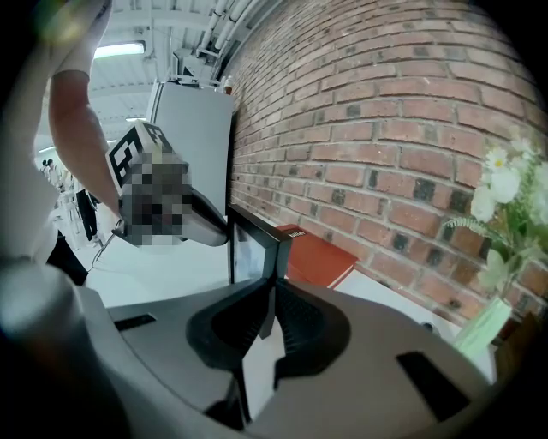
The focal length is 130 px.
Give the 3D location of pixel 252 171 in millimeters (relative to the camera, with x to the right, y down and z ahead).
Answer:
(-130, -257, 698)

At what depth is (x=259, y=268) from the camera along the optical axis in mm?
124

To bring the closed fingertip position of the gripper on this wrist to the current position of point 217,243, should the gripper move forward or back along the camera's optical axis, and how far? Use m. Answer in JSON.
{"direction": "forward", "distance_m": 0.052}

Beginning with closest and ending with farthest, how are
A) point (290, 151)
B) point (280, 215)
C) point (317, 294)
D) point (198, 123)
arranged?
point (317, 294)
point (290, 151)
point (280, 215)
point (198, 123)

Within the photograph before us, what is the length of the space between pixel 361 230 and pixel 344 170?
0.519 ft

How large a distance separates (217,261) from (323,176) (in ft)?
1.193

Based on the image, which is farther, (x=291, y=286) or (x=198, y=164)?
(x=198, y=164)

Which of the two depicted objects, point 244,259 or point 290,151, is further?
point 290,151

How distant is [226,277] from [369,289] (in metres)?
0.309

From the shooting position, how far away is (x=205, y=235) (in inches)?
5.76

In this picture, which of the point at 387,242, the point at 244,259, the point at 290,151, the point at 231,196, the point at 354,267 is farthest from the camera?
the point at 231,196

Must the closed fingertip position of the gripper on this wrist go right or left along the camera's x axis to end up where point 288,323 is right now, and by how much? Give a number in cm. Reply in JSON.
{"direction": "right", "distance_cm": 1.7}

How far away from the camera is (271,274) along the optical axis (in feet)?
0.369

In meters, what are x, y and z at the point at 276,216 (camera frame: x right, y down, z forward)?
(0.007, -0.002, 0.554)

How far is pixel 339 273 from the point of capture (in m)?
0.233

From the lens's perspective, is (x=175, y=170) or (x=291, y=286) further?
(x=175, y=170)

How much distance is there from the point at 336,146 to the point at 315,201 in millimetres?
172

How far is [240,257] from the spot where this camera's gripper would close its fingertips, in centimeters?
5.7

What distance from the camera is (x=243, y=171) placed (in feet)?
2.590

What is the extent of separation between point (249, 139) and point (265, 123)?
178 millimetres

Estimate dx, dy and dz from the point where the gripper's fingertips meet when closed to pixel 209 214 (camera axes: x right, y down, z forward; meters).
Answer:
(-0.095, -0.056, 0.082)

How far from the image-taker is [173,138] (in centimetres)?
58.5

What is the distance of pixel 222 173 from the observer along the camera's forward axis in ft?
2.779

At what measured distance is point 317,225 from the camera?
0.392 meters

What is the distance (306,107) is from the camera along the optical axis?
36.0cm

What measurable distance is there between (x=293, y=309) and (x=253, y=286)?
0.035 meters

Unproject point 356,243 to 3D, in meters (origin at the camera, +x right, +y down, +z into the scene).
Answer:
(0.205, 0.068, 0.294)
